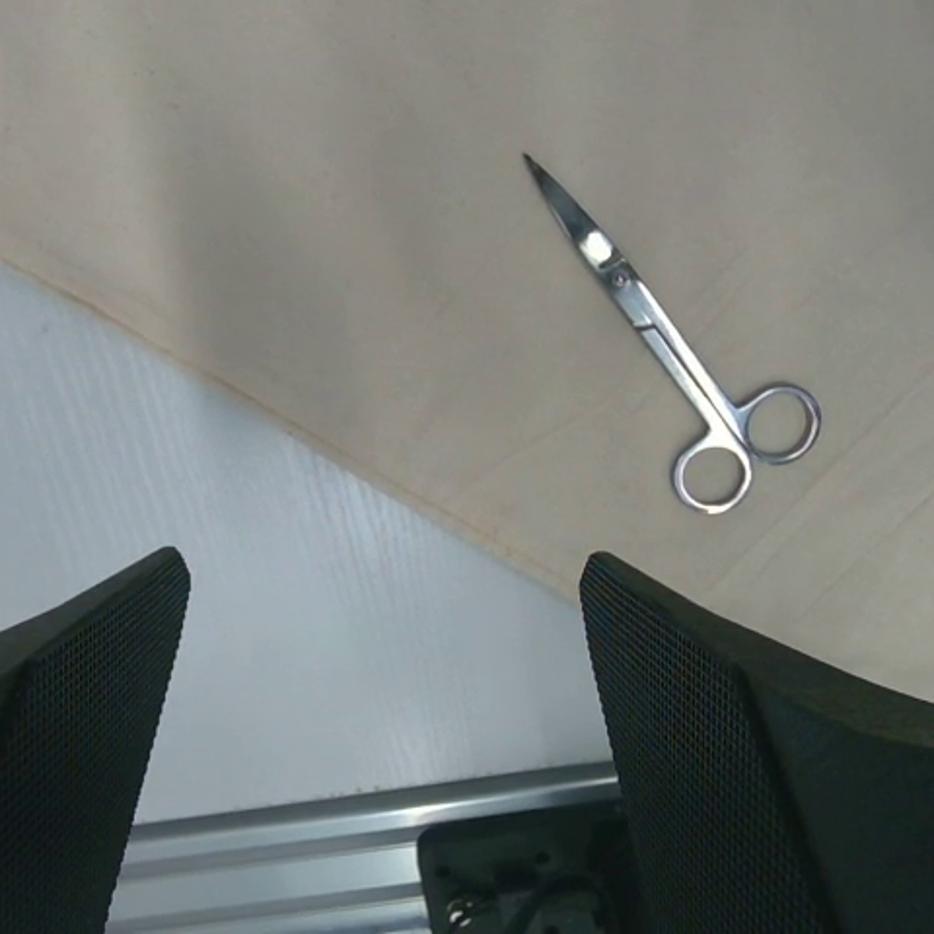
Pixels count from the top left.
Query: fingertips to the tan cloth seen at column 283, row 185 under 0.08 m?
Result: no
